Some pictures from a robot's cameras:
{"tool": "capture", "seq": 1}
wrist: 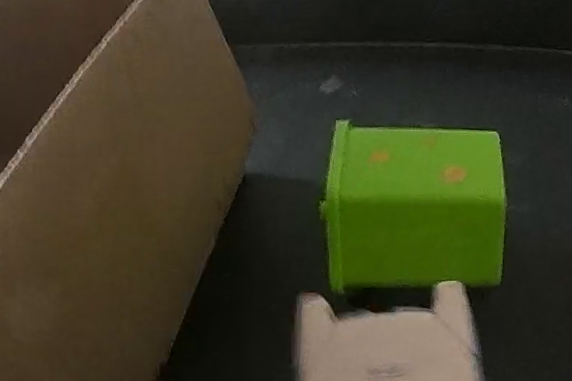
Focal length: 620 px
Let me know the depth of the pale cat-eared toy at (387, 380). about 12.5 cm
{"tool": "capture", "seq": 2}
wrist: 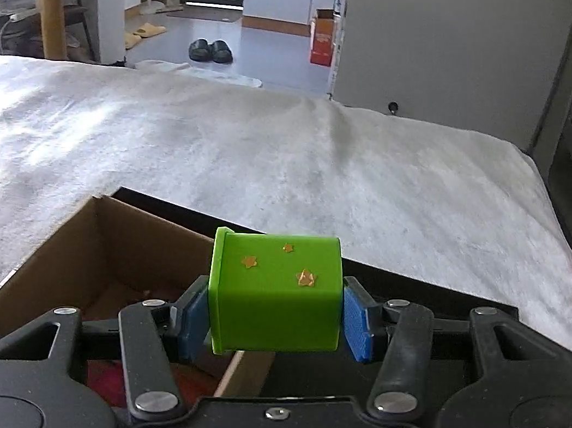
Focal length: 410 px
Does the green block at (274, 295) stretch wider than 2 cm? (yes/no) yes
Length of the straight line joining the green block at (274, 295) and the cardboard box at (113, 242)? about 19.4 cm
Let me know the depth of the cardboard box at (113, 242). about 27.1 cm
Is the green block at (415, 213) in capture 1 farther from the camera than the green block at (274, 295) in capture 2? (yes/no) yes
